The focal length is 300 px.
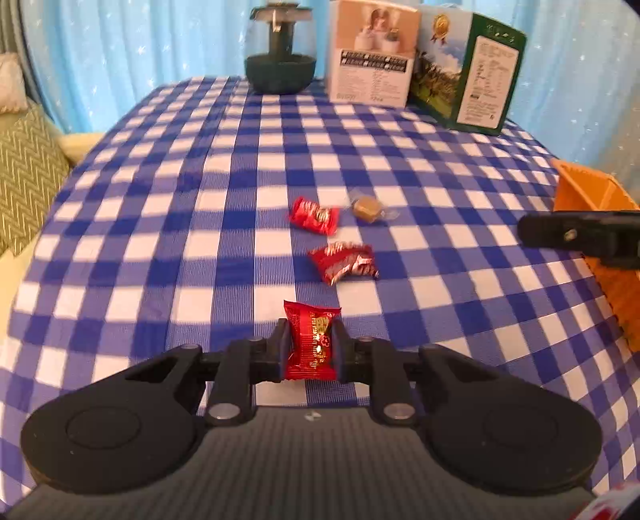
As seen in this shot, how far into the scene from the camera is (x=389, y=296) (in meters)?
0.203

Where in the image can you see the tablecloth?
(159, 248)

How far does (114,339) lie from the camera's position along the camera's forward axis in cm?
16.2

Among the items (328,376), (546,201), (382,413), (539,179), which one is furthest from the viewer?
(539,179)

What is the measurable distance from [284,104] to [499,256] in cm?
36.8

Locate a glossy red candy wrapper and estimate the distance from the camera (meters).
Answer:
(309, 344), 0.143 meters

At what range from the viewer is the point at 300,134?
34.8 cm

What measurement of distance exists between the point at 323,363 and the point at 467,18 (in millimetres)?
461

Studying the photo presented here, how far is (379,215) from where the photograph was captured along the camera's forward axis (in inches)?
10.07

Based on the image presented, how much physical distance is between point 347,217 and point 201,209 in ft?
0.417

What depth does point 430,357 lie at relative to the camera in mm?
85

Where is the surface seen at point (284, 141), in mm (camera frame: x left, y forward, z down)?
(33, 333, -131)

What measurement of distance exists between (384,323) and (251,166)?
203 millimetres

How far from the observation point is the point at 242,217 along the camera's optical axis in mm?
245

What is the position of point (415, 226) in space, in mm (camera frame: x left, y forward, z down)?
(-91, 253, -24)

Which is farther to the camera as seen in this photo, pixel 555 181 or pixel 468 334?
pixel 555 181

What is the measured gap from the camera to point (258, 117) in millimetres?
382

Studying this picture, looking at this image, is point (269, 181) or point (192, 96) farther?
point (192, 96)

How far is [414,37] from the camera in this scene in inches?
14.28
